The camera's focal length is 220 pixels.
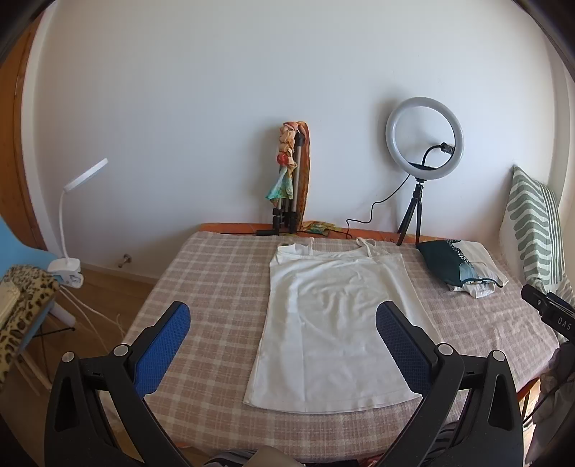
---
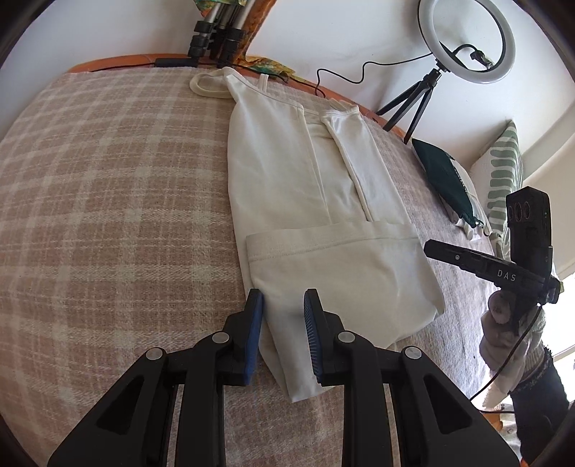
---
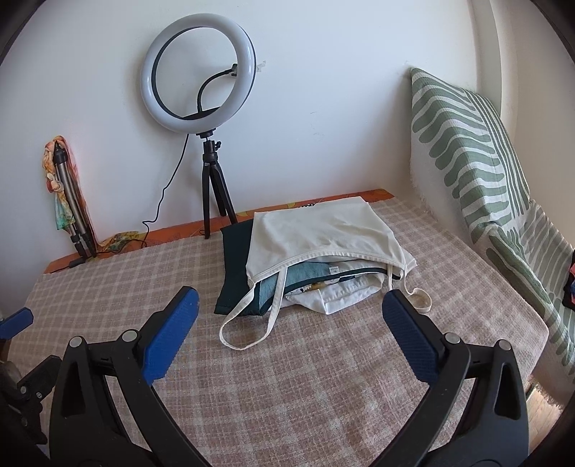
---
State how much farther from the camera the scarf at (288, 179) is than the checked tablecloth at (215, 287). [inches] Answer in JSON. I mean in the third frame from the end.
{"estimate_in": 5}
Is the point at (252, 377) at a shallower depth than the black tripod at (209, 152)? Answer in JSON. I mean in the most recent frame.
{"estimate": true}
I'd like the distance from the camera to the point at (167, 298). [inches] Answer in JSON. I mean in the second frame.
{"estimate_in": 4}
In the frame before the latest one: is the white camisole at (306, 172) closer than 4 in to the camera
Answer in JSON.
{"estimate": false}
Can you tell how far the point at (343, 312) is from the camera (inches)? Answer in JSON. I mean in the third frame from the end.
{"estimate_in": 16}
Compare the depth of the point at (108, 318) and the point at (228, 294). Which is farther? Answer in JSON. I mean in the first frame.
{"estimate": "point at (108, 318)"}
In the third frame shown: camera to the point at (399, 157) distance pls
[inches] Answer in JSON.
{"estimate_in": 25}
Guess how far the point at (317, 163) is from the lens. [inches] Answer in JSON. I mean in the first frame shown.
{"estimate_in": 25}
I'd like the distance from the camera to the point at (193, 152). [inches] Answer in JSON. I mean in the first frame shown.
{"estimate_in": 24}
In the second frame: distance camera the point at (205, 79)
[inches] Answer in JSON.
{"estimate_in": 9}
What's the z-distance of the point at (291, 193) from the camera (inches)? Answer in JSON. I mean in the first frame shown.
{"estimate_in": 24}
